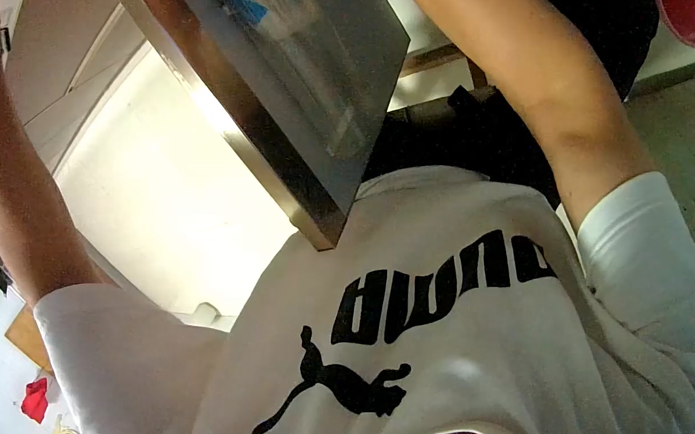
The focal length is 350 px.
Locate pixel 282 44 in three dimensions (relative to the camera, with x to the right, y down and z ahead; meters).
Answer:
(-0.056, -0.153, 0.281)

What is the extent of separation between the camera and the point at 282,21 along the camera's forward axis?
28.0 cm

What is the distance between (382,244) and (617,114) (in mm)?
223

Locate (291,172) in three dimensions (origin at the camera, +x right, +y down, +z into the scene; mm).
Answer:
(-44, -36, 279)

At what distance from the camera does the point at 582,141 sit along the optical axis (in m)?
0.18

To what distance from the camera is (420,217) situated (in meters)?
0.34

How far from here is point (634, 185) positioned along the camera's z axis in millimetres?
150

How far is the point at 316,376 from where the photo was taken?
0.22 metres

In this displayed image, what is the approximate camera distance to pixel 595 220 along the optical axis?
0.17 m

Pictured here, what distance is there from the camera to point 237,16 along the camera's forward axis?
24.9 cm

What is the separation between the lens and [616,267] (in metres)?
0.15

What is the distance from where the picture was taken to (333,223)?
1.019 feet

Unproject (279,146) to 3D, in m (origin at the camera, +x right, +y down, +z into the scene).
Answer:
(-0.054, -0.056, 0.272)
